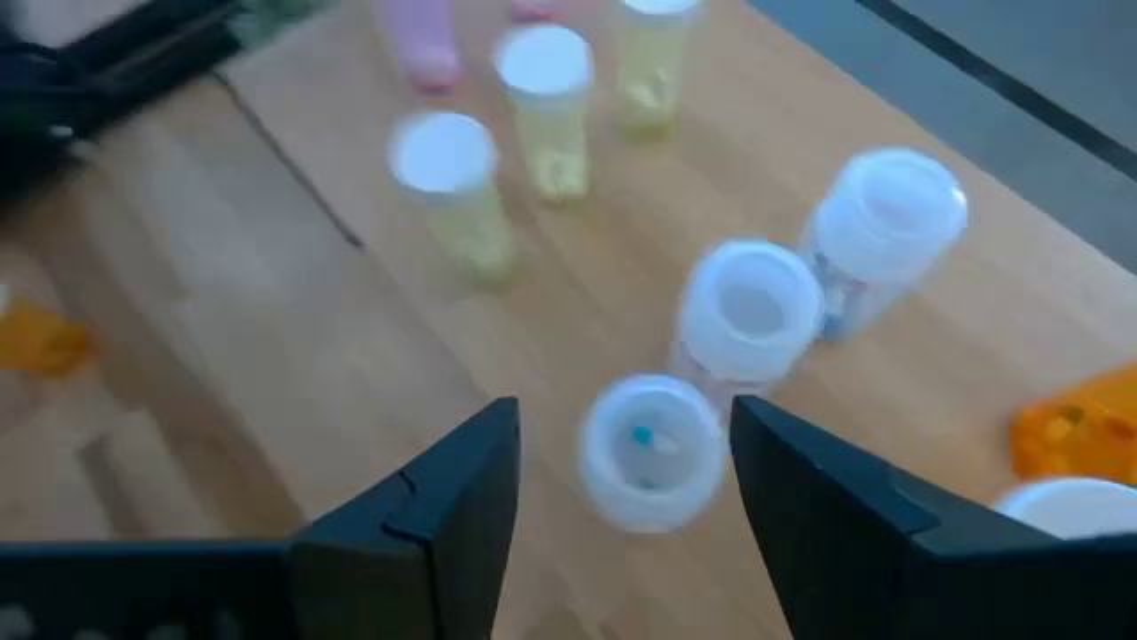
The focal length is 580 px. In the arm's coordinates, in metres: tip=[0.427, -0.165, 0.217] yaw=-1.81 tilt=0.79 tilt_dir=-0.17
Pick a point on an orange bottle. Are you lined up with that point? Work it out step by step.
Orange bottle: at (1072, 429)
Going straight down, the gripper lands at: (632, 442)
Offset right in the image ≈ 0.136 m
Offset up in the image ≈ 0.015 m
Image right, in the arm's axes = (cos(yaw), sin(yaw)) = (cos(-1.81), sin(-1.81)) = (-0.237, -0.972)
Image up, in the arm's axes = (-sin(yaw), cos(yaw)) = (0.972, -0.237)
Move = offset right × image right + offset up × image up = 0.136 × (-0.237, -0.972) + 0.015 × (0.972, -0.237) = (-0.018, -0.136) m
Target = tip + move = (0.427, -0.165) + (-0.018, -0.136) = (0.409, -0.301) m
Distance to move = √((-0.018)² + (-0.136)²) = 0.137 m
Lined up (within 0.02 m)? 0.137 ≥ 0.02, so no
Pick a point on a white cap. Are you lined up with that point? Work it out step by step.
White cap: at (652, 441)
Going straight down, the gripper lands at: (632, 442)
Offset right in the image ≈ 0.005 m
Offset up in the image ≈ 0.000 m
Image right, in the arm's axes = (cos(yaw), sin(yaw)) = (cos(-1.81), sin(-1.81)) = (-0.237, -0.972)
Image up, in the arm's axes = (-sin(yaw), cos(yaw)) = (0.972, -0.237)
Move = offset right × image right + offset up × image up = 0.005 × (-0.237, -0.972) + 0.000 × (0.972, -0.237) = (-0.001, -0.005) m
Target = tip + move = (0.427, -0.165) + (-0.001, -0.005) = (0.426, -0.170) m
Distance to move = √((-0.001)² + (-0.005)²) = 0.005 m
Lined up (within 0.02 m)? 0.005 < 0.02, so yes
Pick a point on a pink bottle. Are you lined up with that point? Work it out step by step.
Pink bottle: at (432, 32)
Going straight down, the gripper lands at: (632, 442)
Offset right in the image ≈ -0.070 m
Offset up in the image ≈ 0.163 m
Image right, in the arm's axes = (cos(yaw), sin(yaw)) = (cos(-1.81), sin(-1.81)) = (-0.237, -0.972)
Image up, in the arm's axes = (-sin(yaw), cos(yaw)) = (0.972, -0.237)
Move = offset right × image right + offset up × image up = -0.070 × (-0.237, -0.972) + 0.163 × (0.972, -0.237) = (0.175, 0.029) m
Target = tip + move = (0.427, -0.165) + (0.175, 0.029) = (0.602, -0.136) m
Distance to move = √(0.175² + 0.029²) = 0.177 m
Lined up (within 0.02 m)? 0.177 ≥ 0.02, so no
